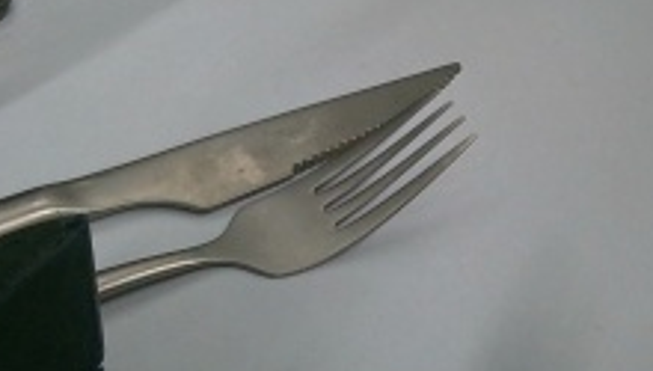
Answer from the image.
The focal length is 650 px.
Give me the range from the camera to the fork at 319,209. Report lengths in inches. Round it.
around 7 inches

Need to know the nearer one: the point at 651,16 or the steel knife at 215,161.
the steel knife at 215,161

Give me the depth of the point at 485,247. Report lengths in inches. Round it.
around 7 inches

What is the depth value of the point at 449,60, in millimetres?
around 212 millimetres

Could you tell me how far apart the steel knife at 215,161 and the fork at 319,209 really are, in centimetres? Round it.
around 3 centimetres

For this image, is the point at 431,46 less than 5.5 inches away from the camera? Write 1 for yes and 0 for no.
0

